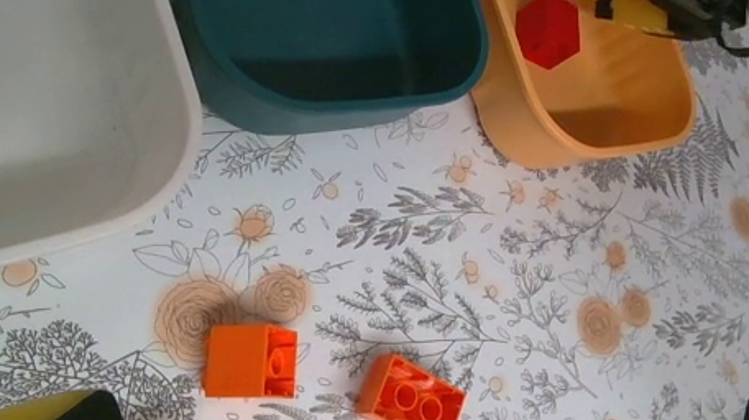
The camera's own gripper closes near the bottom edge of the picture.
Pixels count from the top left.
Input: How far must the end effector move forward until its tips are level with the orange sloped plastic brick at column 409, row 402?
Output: Estimated 17.1 centimeters.
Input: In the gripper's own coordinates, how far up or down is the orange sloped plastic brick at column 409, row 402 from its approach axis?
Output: The gripper should go 16.7 centimeters down.
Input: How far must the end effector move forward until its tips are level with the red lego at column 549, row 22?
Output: Estimated 38.2 centimeters.
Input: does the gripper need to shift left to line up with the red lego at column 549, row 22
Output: no
